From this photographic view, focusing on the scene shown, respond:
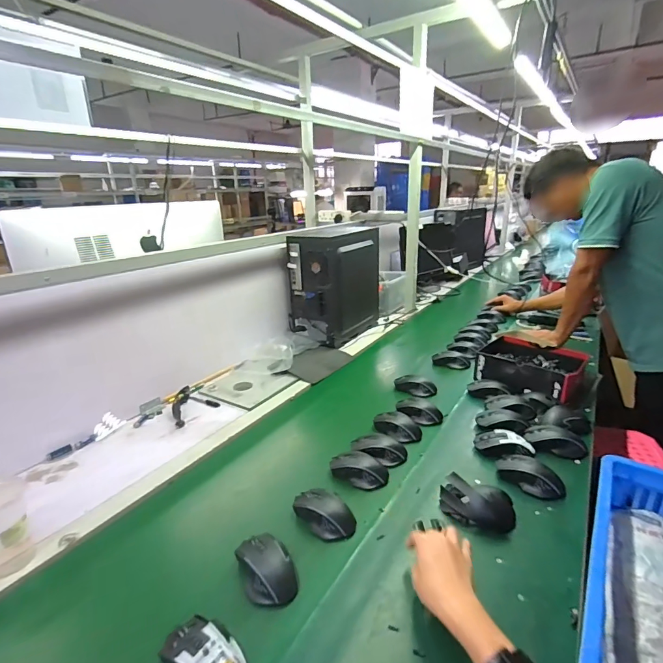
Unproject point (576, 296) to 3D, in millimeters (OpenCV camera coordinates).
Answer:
(772, -110, 1261)

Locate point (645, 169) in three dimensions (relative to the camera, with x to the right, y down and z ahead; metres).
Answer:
(0.845, -0.436, 1.076)

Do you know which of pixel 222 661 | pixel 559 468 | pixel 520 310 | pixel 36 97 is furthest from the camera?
pixel 520 310

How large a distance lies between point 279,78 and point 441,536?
2134 mm

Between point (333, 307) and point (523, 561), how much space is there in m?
0.928

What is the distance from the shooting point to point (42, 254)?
3.151 ft

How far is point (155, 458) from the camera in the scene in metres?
0.856

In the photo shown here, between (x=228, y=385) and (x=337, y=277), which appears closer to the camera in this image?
(x=228, y=385)

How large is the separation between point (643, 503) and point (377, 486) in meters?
0.478

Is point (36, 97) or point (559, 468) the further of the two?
point (36, 97)

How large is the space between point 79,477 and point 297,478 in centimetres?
45.0

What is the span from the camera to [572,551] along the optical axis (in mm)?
615

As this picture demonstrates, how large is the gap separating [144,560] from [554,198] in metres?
1.563

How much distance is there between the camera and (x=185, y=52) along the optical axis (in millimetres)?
1750

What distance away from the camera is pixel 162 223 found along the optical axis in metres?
1.196

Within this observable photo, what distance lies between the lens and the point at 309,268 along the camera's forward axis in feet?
4.444

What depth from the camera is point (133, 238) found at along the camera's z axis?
1.124 m

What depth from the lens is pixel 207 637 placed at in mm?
488

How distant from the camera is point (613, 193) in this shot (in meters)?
1.111

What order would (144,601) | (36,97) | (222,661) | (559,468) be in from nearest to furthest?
(222,661) → (144,601) → (559,468) → (36,97)

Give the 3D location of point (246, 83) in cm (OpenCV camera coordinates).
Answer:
(-39.8, -116.1, 187.1)

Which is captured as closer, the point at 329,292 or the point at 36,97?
the point at 36,97

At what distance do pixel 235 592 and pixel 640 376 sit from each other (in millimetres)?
1522
